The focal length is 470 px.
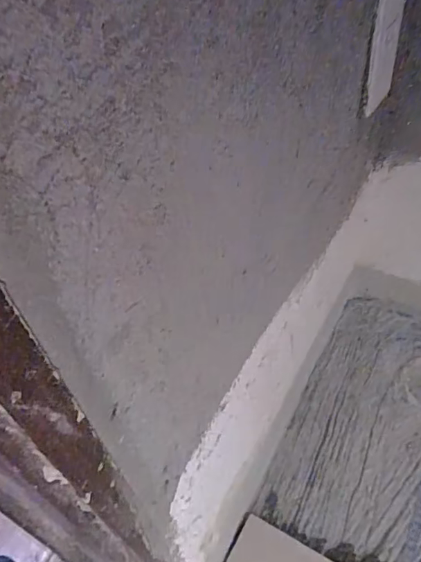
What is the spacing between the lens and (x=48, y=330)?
0.17 m

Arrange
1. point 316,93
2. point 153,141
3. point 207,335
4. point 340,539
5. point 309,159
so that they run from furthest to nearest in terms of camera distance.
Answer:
point 340,539 > point 309,159 > point 316,93 > point 207,335 > point 153,141

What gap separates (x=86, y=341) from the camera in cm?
19.9

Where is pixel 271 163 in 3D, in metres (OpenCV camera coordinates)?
(0.042, -0.081, 0.319)

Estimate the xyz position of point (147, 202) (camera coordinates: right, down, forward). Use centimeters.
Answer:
(-2.7, -3.4, 20.5)

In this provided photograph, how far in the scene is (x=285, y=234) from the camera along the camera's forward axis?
1.298 feet

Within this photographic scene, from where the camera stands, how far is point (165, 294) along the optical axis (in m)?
0.25

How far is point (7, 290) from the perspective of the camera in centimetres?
15.1

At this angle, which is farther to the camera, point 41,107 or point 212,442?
point 212,442

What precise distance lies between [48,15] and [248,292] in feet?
0.83

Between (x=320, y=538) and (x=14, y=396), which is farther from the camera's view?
(x=320, y=538)

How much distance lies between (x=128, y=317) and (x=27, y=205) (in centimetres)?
8.6

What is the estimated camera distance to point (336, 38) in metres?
0.35

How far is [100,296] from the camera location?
0.648 ft

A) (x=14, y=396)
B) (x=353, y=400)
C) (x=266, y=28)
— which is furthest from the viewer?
(x=353, y=400)

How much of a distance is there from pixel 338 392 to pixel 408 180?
324 mm

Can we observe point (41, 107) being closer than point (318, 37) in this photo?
Yes

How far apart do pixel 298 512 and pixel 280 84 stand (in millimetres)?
523

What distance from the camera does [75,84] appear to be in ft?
0.49

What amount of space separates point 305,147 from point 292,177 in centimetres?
2.8

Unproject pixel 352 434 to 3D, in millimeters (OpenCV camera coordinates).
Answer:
(200, 214, 659)

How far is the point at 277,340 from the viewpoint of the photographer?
1.586ft

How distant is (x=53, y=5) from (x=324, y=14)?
24.1 centimetres
